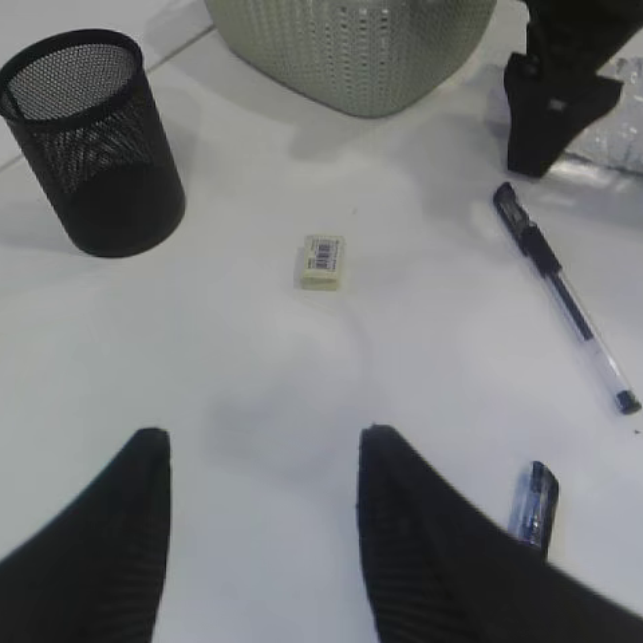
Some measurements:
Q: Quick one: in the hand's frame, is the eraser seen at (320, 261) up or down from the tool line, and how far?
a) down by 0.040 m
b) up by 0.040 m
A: a
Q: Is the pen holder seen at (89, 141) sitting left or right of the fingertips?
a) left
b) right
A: a
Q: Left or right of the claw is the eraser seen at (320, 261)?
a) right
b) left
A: a
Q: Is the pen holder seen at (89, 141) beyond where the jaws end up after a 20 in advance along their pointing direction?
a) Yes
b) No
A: b
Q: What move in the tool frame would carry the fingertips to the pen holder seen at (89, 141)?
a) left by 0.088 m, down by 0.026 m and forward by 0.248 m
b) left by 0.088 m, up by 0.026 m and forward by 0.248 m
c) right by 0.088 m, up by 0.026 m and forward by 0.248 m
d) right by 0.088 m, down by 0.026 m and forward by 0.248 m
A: b
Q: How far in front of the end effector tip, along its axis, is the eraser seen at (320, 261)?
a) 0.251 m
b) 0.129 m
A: a
